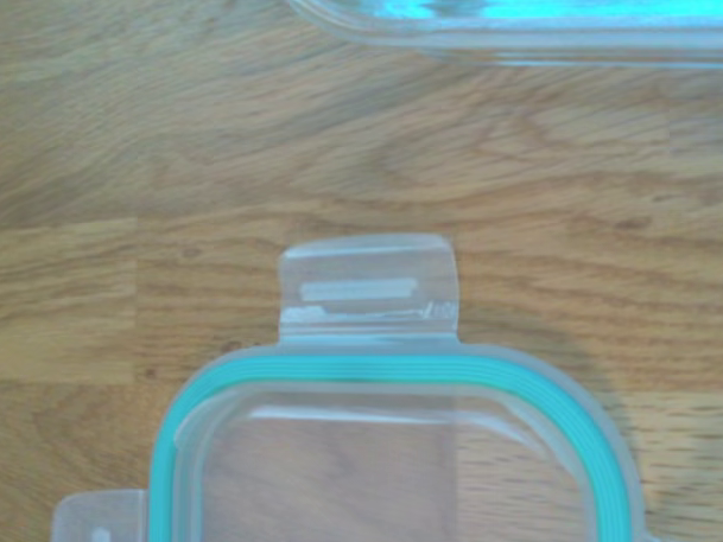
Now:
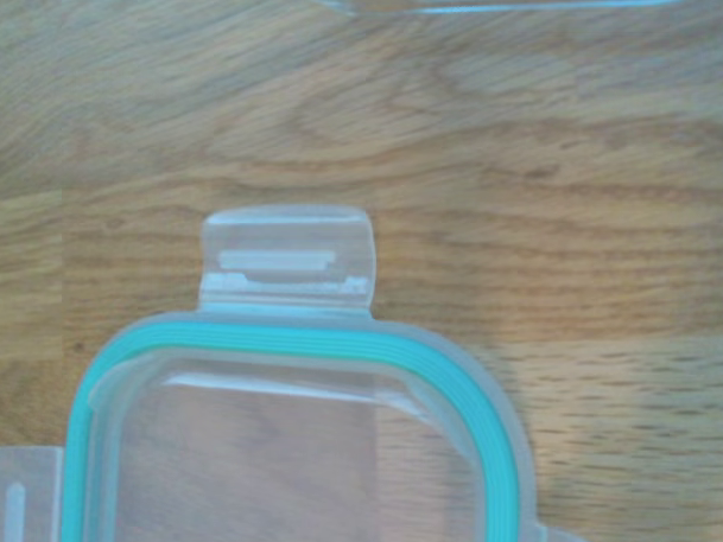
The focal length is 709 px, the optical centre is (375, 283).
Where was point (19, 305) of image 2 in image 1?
[89, 328]
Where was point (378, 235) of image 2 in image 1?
[461, 275]
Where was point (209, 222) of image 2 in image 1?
[288, 255]
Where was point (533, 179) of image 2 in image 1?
[624, 230]
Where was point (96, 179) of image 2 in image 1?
[173, 208]
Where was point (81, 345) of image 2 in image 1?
[152, 372]
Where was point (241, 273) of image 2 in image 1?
[322, 305]
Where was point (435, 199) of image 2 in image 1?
[522, 245]
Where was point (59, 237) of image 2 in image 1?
[133, 264]
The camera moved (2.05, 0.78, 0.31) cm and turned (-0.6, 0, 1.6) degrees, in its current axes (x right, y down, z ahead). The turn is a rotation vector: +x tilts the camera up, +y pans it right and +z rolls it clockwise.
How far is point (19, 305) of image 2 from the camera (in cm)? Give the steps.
Match in image 1: (89, 328)
Lens distortion: small
With the camera's turn undone = (89, 328) rotated by (0.6, 0, -1.6) degrees = (90, 329)
Disparity in x = 90 - 19 = 71 px
Pixels from centre = 90 - 375 = -285 px
Depth = (focal length * move right - pixels from centre * move ahead) / disparity = (709 * 2.05 - (-285) * 0.31) / 71 = (1453.45 - (-88.35)) / 71 = 1541.8 / 71 = 21.7 cm
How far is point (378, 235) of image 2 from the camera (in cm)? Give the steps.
Match in image 1: (461, 275)
Lens distortion: small
With the camera's turn undone = (461, 275) rotated by (0.6, 0, -1.6) degrees = (461, 265)
Disparity in x = 461 - 378 = 83 px
Pixels from centre = 461 - 375 = 86 px
Depth = (focal length * move right - pixels from centre * move ahead) / disparity = (709 * 2.05 - 86 * 0.31) / 83 = (1453.45 - 26.66) / 83 = 1426.79 / 83 = 17.2 cm
